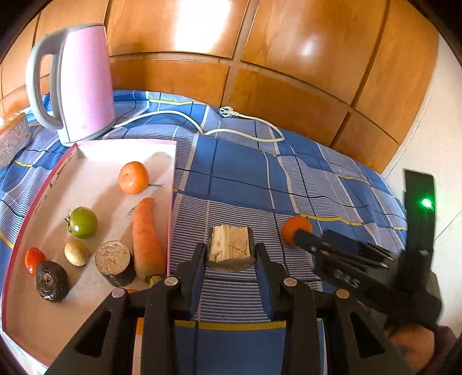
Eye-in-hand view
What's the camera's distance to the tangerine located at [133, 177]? 18.1 cm
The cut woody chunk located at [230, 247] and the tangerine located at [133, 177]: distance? 14.5 cm
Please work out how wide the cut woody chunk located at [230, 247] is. 2.9 cm
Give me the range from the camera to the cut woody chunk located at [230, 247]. 10.6 cm
